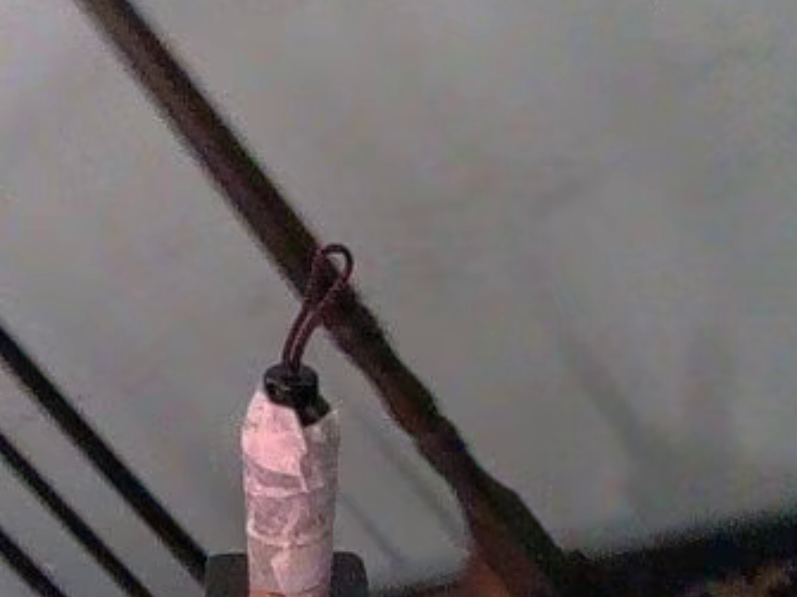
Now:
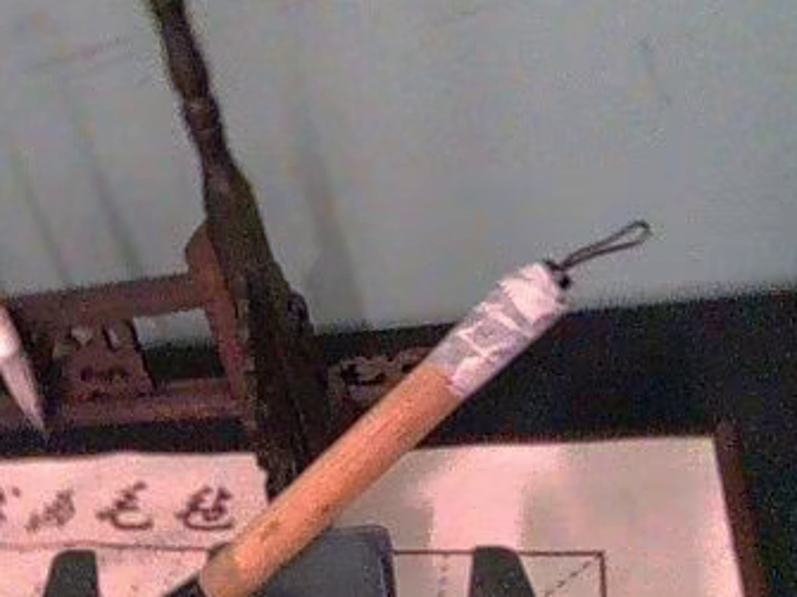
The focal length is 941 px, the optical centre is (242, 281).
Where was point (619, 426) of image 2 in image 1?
out of view
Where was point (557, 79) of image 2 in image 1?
out of view
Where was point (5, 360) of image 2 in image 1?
out of view
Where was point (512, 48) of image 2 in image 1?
[796, 211]
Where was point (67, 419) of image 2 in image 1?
out of view
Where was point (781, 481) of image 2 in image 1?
out of view
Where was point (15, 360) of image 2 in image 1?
out of view
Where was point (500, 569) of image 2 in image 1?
on the gripper
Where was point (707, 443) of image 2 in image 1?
out of view
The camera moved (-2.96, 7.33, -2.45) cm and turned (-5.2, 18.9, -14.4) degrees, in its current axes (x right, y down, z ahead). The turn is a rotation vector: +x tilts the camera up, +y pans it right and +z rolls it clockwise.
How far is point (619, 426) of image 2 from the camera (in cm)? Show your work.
Same point in image 1: out of view, so can't triangulate
Estimated depth: about 35.3 cm
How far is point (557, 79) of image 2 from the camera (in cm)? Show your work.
Same point in image 1: out of view, so can't triangulate
Estimated depth: about 37.7 cm
